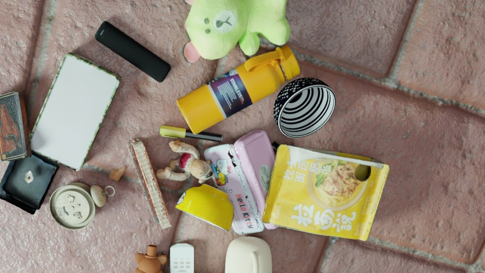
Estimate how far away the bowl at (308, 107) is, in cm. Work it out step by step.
Opposite edges: (273, 106), (335, 106)
True span across the line of sight ≈ 11.9 cm
Span in pixels = 335 − 273 = 62 px
Focal length ≈ 540 px
Depth = focal length × true span ÷ span in pixels = 540 × 11.9 ÷ 62 = 103.6 cm
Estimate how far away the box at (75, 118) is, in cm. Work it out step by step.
Opposite edges: (95, 64), (51, 160)
True span across the line of sight ≈ 20.2 cm
Span in pixels = √((95 − 51)² + (160 − 64)²) = 106 px
Depth = focal length × true span ÷ span in pixels = 540 × 20.2 ÷ 106 = 102.9 cm
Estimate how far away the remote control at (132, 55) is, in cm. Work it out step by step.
Opposite edges: (98, 28), (167, 75)
True span across the line of sight ≈ 15.7 cm
Span in pixels = √((167 − 98)² + (75 − 28)²) = 83 px
Depth = focal length × true span ÷ span in pixels = 540 × 15.7 ÷ 83 = 102.1 cm
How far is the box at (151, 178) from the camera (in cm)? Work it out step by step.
Opposite edges: (134, 138), (165, 228)
True span across the line of sight ≈ 19.0 cm
Span in pixels = √((165 − 134)² + (228 − 138)²) = 95 px
Depth = focal length × true span ÷ span in pixels = 540 × 19.0 ÷ 95 = 108.0 cm
